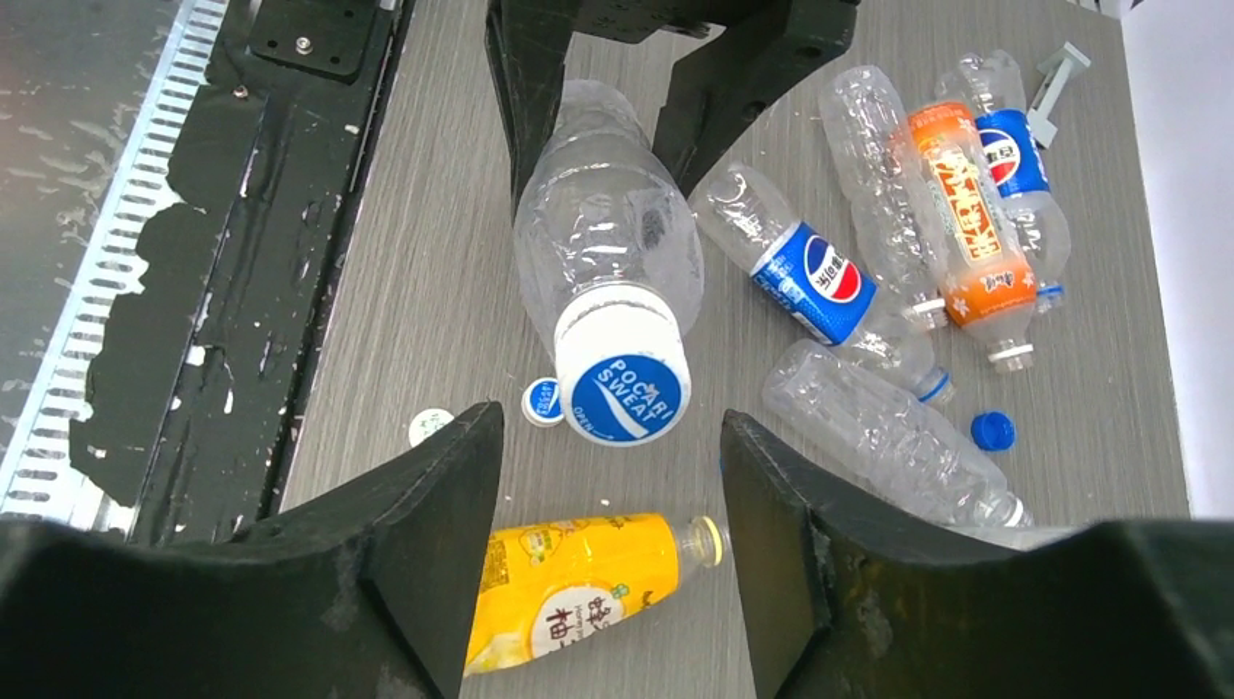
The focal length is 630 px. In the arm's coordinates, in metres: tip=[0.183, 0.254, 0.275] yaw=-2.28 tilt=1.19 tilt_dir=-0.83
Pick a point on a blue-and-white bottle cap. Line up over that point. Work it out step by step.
Blue-and-white bottle cap: at (542, 396)
Spot straight below the gripper: (607, 422)
Error right in the image ≈ 0.024 m (measured parallel to the ground, though from here the point appears left of the landing spot)
Error up in the image ≈ 0.061 m
Image right, in the arm's axes = (cos(yaw), sin(yaw)) = (cos(-2.28), sin(-2.28)) = (-0.651, -0.759)
Image up, in the arm's axes = (-sin(yaw), cos(yaw)) = (0.759, -0.651)
Move = error right × image right + error up × image up = 0.024 × (-0.651, -0.759) + 0.061 × (0.759, -0.651) = (0.031, -0.058) m
Goal = tip + move = (0.183, 0.254) + (0.031, -0.058) = (0.214, 0.196) m
Length of the move = √(0.031² + (-0.058)²) = 0.066 m
Lined up before moving (within 0.02 m)? 0.066 ≥ 0.02, so no
